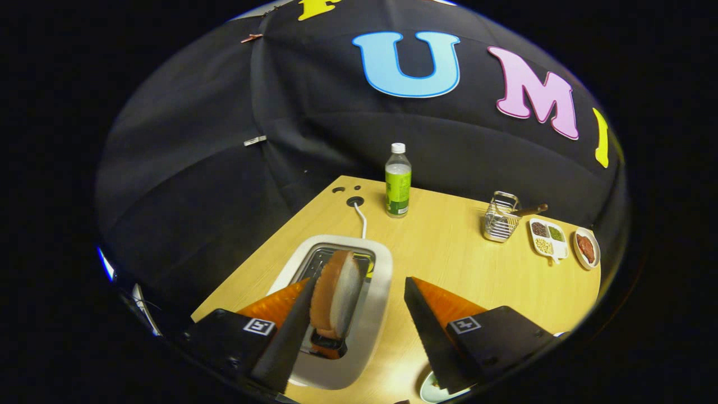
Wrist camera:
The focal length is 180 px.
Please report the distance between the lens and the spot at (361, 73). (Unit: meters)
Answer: 0.414 meters.
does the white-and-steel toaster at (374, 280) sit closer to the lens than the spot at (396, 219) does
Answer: Yes.
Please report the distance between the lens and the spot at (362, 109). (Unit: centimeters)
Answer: 50.8 centimeters.
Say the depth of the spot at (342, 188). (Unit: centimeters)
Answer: 63.3 centimeters.
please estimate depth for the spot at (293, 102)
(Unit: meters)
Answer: 0.552 meters.
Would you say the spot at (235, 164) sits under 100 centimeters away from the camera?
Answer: Yes.
